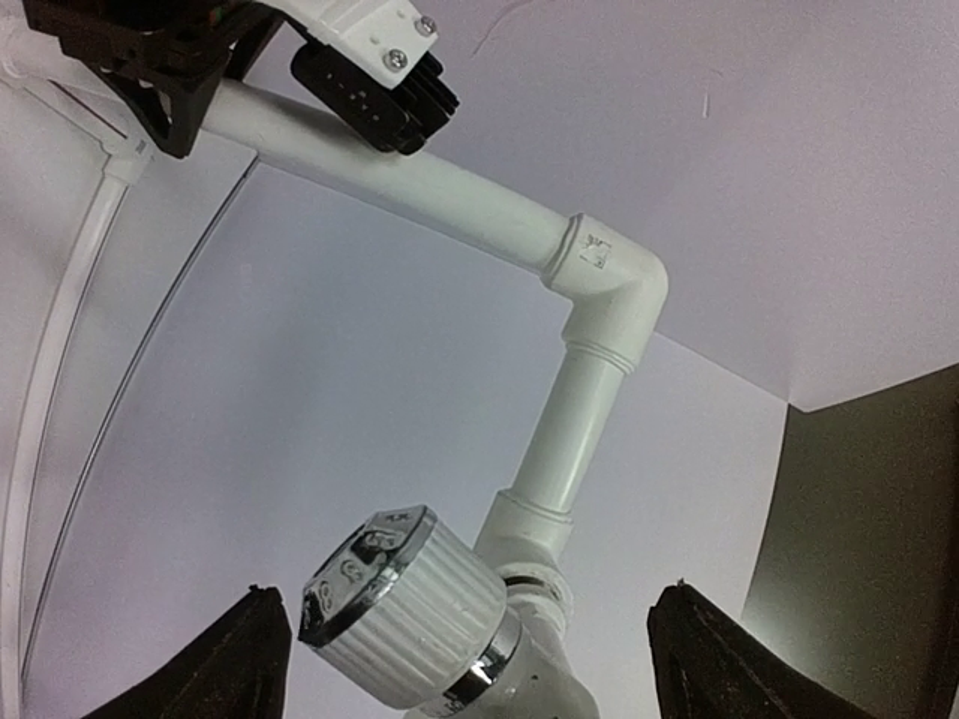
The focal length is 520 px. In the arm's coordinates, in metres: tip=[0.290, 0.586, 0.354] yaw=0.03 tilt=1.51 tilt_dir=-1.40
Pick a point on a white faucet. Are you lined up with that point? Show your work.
White faucet: at (412, 607)
Going straight down, the gripper lands at: (479, 618)
Error right in the picture: about 0.006 m, after correcting for the viewing angle (in raw pixels, the point is left of the landing spot)
Error up in the picture: about 0.009 m
Picture right, in the arm's axes = (cos(yaw), sin(yaw)) = (cos(0.03), sin(0.03)) = (1.000, 0.030)
Picture up, in the arm's axes = (-sin(yaw), cos(yaw)) = (-0.030, 1.000)
Move = error right * picture right + error up * picture up = 0.006 * (1.000, 0.030) + 0.009 * (-0.030, 1.000) = (0.006, 0.009) m
Target = tip + move = (0.290, 0.586) + (0.006, 0.009) = (0.296, 0.595) m
Length of the move = sqrt(0.006^2 + 0.009^2) = 0.011 m
Lined up (within 0.02 m)? 0.011 < 0.02, so yes
